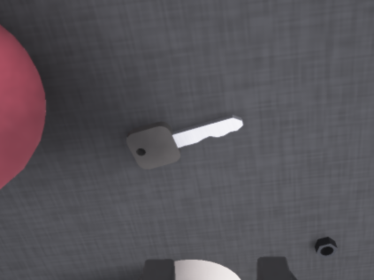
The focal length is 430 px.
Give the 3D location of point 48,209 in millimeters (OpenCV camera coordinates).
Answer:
(-66, 33, 214)

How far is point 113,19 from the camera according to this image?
160 mm

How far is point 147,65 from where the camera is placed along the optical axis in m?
0.17

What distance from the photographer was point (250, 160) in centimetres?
19.3

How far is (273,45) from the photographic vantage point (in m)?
0.16

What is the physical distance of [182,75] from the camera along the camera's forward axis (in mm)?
171

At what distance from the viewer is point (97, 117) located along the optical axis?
0.18 metres

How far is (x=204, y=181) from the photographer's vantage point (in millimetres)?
201

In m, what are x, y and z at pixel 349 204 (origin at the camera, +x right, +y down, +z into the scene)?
(0.079, 0.032, 0.206)

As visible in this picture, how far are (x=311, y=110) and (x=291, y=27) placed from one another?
0.125ft

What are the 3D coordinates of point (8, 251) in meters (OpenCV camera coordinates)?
(-0.091, 0.057, 0.231)

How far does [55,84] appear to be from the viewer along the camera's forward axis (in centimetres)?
17.6

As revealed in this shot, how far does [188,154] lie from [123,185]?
35 millimetres

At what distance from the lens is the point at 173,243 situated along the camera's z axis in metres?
0.23
